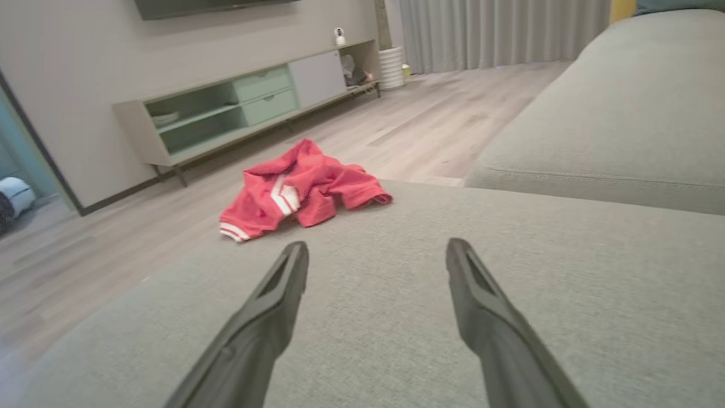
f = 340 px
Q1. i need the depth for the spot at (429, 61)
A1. 391.2 centimetres

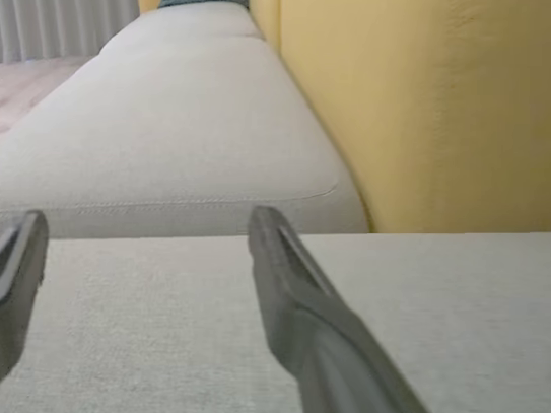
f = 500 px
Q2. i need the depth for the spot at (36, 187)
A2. 57.3 centimetres

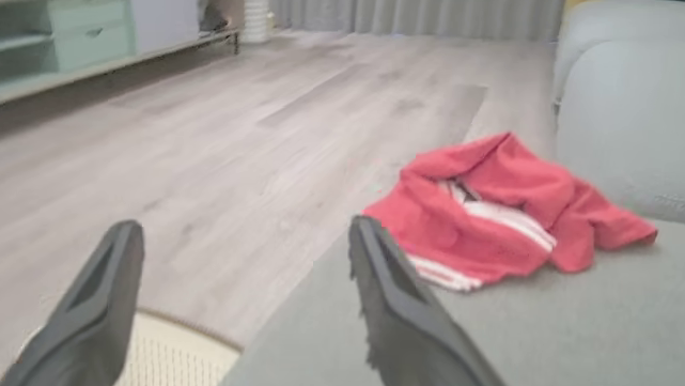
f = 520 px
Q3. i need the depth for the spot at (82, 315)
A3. 7.4 centimetres

